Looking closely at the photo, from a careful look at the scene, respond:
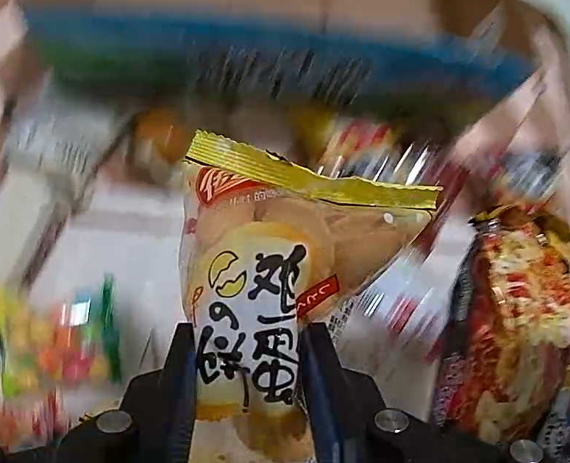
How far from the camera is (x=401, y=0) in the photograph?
0.361 meters

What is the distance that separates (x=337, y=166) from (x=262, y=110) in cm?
7.3

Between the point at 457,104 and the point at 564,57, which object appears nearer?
the point at 457,104

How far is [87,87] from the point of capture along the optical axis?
29.2 cm

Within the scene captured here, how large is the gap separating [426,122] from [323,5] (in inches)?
5.21

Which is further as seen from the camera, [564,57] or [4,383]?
[564,57]

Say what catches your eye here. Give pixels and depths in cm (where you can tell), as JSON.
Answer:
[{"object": "colourful candy bag", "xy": [56, 342], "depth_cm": 25.4}, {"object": "white packet", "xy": [23, 217], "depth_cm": 26.3}, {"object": "yellow egg-biscuit packet", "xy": [282, 305]}]

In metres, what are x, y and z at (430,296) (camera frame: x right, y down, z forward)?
(0.108, 0.048, 0.318)

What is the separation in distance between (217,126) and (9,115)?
0.556 ft

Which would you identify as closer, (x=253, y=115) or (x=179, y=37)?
(x=179, y=37)

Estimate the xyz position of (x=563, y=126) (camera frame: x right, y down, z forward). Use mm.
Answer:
(275, -99, 372)

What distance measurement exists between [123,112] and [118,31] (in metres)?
0.073

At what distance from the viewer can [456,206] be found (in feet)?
1.103

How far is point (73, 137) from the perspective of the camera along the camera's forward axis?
277 millimetres

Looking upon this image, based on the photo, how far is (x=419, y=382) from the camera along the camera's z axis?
12.01 inches

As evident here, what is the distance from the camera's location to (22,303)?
0.263 metres

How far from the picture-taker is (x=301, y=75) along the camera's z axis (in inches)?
10.95

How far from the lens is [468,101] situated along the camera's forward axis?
0.293m
